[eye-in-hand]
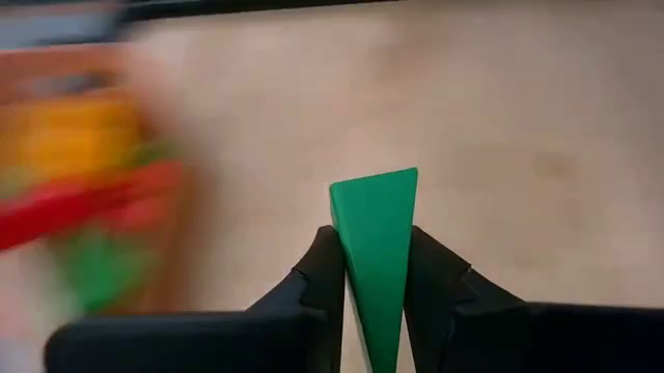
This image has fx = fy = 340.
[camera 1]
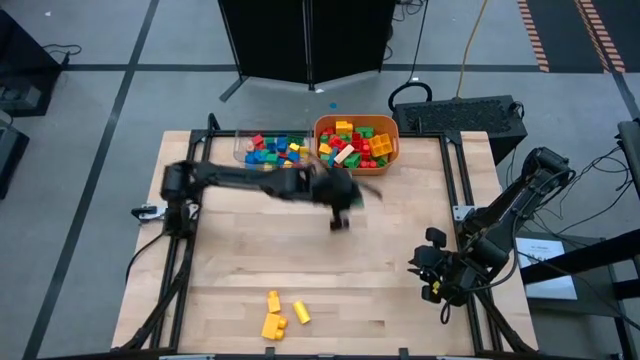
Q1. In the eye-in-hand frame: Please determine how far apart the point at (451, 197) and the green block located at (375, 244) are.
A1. Approximately 20.8cm.

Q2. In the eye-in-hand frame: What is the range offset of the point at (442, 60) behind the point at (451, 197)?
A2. Approximately 6.1cm.

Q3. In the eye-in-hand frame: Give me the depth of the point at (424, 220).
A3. Approximately 27.0cm.

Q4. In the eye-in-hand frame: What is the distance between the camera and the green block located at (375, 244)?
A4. Approximately 8.6cm.

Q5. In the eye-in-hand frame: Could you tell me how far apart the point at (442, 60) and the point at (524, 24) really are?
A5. Approximately 9.9cm.

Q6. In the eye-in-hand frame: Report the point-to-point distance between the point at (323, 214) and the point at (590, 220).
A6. Approximately 20.8cm.

